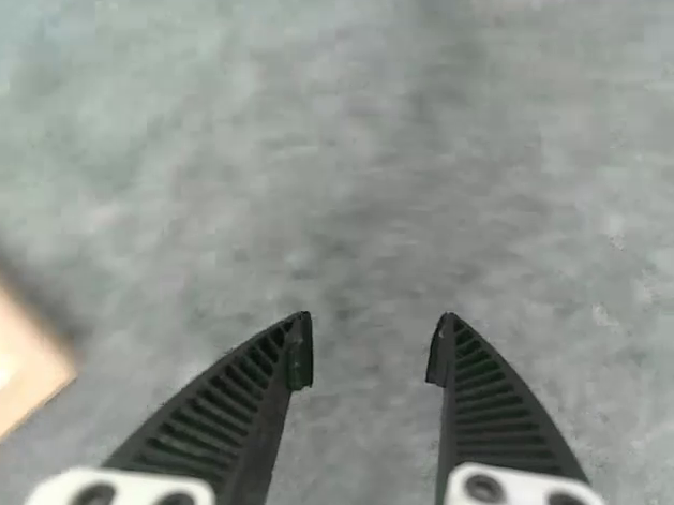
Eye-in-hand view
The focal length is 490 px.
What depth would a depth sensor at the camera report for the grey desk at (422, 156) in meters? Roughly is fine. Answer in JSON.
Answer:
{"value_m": 0.15}
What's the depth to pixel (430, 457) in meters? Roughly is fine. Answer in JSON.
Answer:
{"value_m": 0.15}
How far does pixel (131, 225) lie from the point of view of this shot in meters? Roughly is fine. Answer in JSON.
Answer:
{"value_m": 0.14}
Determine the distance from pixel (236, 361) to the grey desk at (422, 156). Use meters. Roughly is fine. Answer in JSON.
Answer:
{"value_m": 0.08}
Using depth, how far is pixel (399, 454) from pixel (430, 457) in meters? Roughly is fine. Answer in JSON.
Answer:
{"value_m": 0.01}
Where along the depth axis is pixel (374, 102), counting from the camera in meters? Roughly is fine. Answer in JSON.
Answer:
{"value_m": 0.15}
